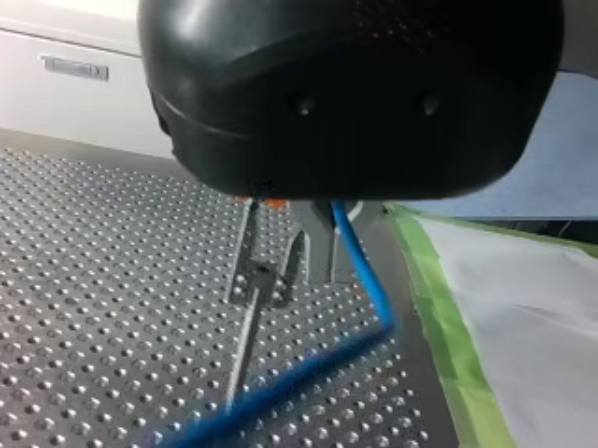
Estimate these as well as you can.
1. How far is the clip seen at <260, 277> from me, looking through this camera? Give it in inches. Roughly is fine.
11 in.
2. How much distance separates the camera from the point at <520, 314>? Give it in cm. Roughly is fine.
57 cm.
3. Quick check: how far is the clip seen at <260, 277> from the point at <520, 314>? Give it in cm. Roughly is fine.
38 cm.
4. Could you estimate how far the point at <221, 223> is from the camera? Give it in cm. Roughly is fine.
59 cm.
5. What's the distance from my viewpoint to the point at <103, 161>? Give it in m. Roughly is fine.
0.67 m.
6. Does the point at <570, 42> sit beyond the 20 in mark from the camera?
Yes.
